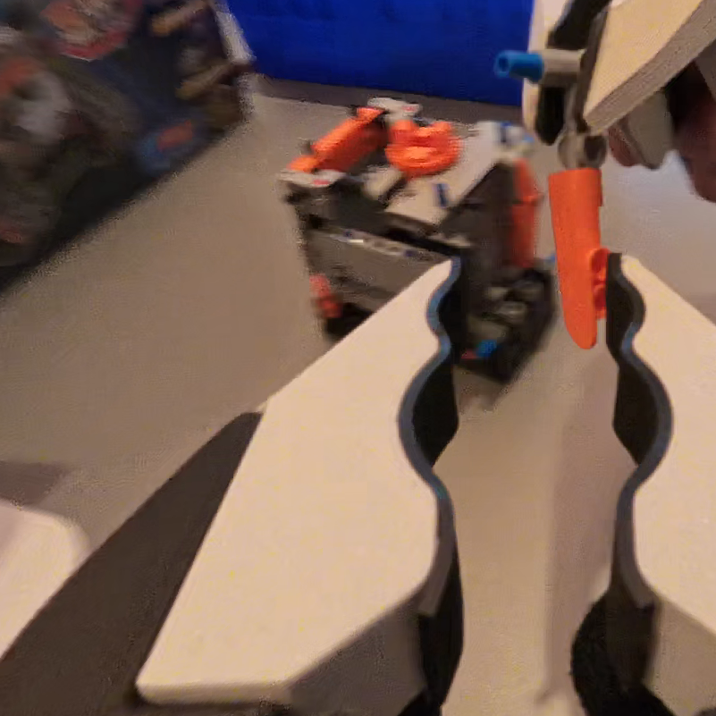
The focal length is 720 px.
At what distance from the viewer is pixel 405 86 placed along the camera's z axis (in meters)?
0.539

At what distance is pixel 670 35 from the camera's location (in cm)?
13.1

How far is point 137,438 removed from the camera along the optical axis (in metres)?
0.368

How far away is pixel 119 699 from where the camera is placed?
0.069 m

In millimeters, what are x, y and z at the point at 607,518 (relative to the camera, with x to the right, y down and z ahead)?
(101, 65, 277)

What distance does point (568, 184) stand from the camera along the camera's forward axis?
0.459 feet

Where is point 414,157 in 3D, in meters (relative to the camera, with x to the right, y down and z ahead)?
(0.025, -0.081, 0.293)

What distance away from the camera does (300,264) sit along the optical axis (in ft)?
1.409

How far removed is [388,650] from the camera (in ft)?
0.230

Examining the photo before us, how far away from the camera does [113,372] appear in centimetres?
40.2

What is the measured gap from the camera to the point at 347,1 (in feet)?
1.649

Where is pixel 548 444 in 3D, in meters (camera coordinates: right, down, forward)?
(0.085, 0.038, 0.308)
